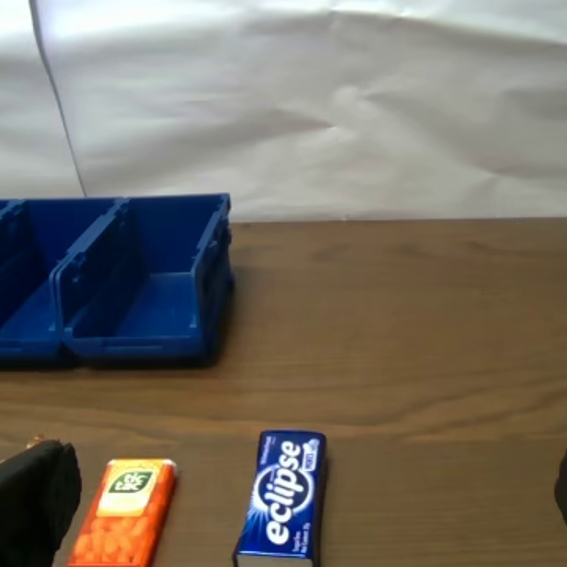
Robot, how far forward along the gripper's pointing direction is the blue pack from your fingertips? 10.8 centimetres
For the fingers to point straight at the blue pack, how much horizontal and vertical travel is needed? left 2.4 centimetres, down 14.6 centimetres
